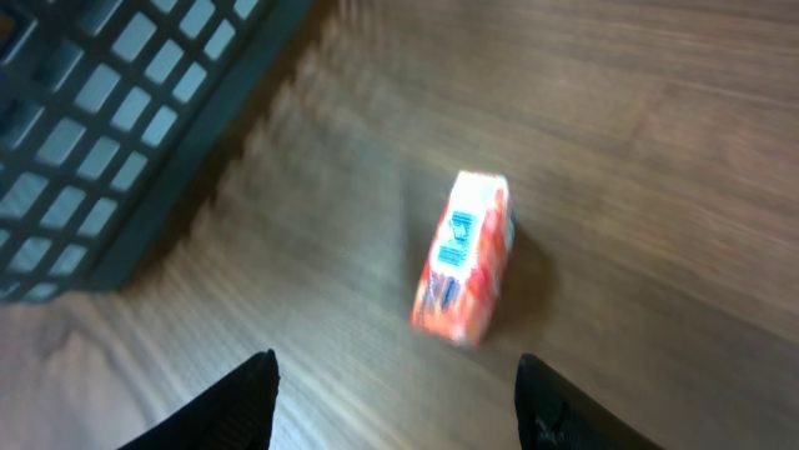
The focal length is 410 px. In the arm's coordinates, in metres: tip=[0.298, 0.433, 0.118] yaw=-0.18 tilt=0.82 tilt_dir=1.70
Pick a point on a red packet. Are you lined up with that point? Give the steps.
Red packet: pixel (472, 241)
Spot straight below the gripper: (473, 370)
Gap right in the image ≈ 0.011 m
Gap up in the image ≈ 0.052 m
Image right, in the arm's axes = (cos(yaw), sin(yaw)) = (cos(-0.18), sin(-0.18)) = (0.984, -0.179)
Image up, in the arm's axes = (-sin(yaw), cos(yaw)) = (0.179, 0.984)
Move = gap right * image right + gap up * image up = 0.011 * (0.984, -0.179) + 0.052 * (0.179, 0.984) = (0.020, 0.049) m
Target = tip + move = (0.298, 0.433) + (0.020, 0.049) = (0.318, 0.482) m
Length of the move = sqrt(0.020^2 + 0.049^2) = 0.053 m
Lined up (within 0.02 m)? 0.053 >= 0.02, so no
